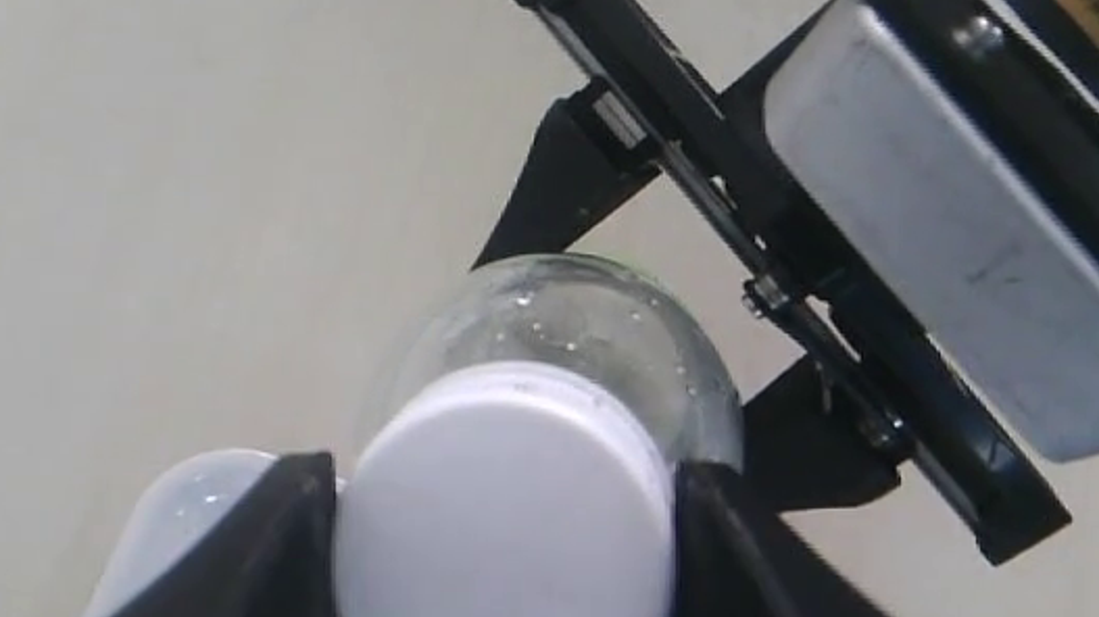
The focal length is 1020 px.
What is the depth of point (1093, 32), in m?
0.183
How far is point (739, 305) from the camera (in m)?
0.357
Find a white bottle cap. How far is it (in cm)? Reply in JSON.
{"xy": [503, 536], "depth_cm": 10.5}
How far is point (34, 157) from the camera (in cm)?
34.0
